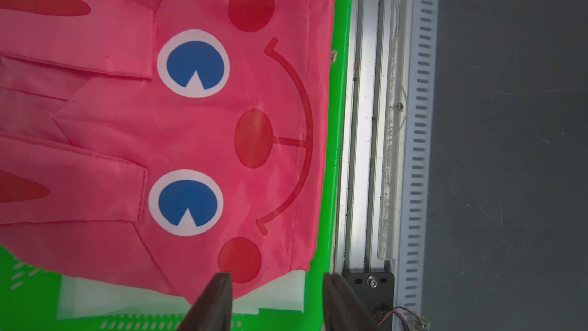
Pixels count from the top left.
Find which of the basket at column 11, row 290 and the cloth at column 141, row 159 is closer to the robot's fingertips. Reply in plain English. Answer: I'd say the cloth.
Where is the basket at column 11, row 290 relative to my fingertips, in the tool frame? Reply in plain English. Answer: The gripper should go 7.7 inches to the left, 3.3 inches down and 1.9 inches forward.
